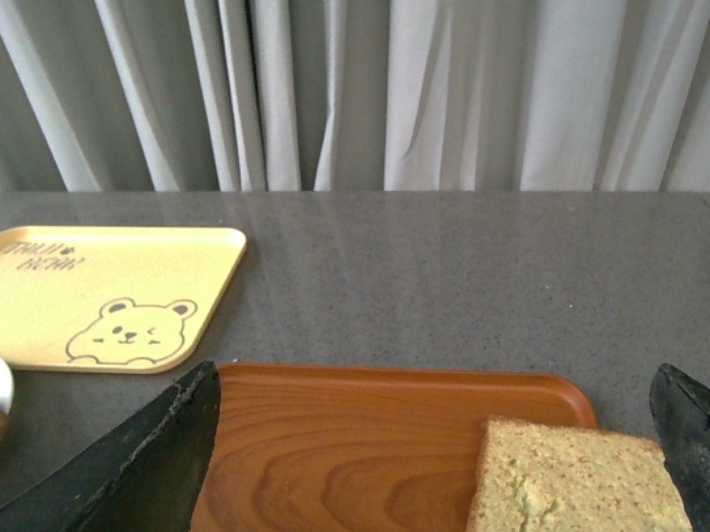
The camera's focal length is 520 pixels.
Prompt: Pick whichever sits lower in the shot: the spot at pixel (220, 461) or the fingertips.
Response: the spot at pixel (220, 461)

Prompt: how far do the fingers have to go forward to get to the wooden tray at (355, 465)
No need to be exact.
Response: 16 cm

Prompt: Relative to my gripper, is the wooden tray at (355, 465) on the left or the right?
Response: left

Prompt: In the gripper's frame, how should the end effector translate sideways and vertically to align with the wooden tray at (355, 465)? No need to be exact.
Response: 3 cm left, 23 cm down

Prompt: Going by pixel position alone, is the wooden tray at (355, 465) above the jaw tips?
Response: no

